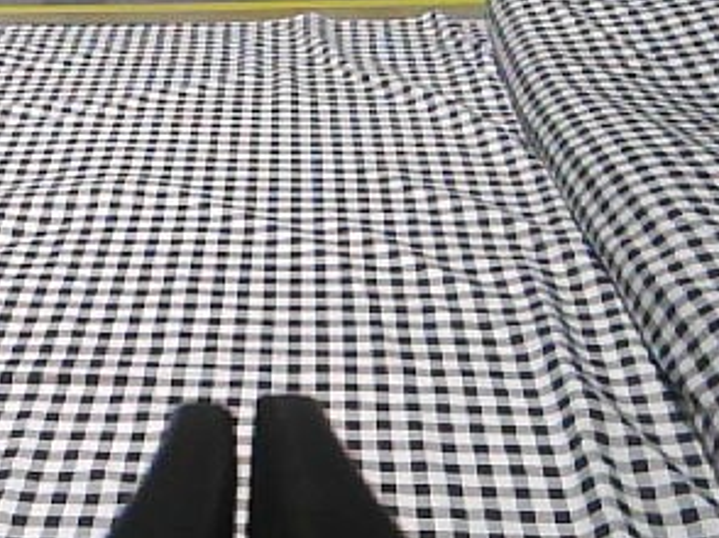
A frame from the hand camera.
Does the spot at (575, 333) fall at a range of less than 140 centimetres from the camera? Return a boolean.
true
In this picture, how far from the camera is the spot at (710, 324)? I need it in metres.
0.845 metres
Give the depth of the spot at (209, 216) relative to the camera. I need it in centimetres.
108.3 centimetres
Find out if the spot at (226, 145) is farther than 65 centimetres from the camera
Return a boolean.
true
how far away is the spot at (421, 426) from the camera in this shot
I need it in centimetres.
84.1 centimetres
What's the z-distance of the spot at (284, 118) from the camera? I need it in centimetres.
126.2 centimetres
